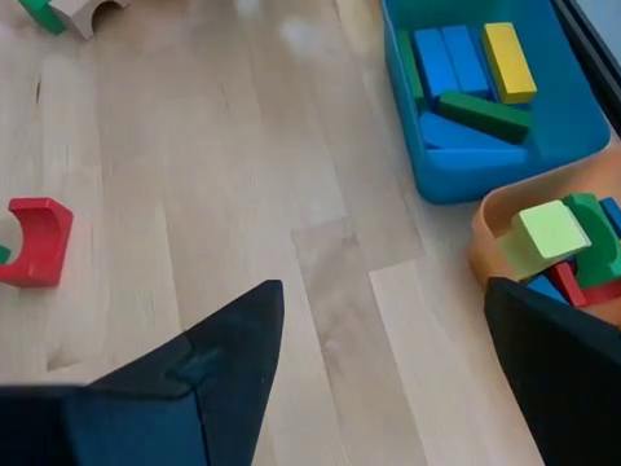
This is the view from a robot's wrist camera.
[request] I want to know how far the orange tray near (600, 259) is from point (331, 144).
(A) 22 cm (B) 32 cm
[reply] A
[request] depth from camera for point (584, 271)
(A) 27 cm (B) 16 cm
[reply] A
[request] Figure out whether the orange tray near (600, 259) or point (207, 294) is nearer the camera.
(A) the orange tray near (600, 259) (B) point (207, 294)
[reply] A
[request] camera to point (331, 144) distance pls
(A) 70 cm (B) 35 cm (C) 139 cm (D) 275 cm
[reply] B
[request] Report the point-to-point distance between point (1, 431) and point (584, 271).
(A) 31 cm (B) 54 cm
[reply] A
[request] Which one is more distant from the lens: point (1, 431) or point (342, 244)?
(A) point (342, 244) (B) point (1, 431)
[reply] A
